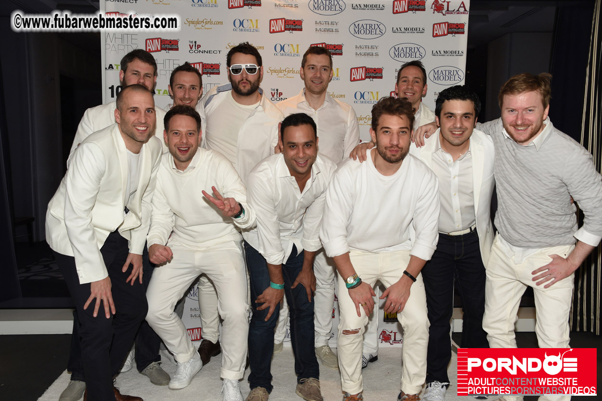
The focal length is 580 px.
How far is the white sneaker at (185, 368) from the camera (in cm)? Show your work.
Opposite edges: (197, 352), (170, 388)
True size across the view ≈ 24.5 cm
Size in pixels = √((197 - 170)² + (388 - 352)²) = 45 px
Distance from the camera = focal length · true size / size in pixels = 580 · 24.5 / 45 = 315.8 cm
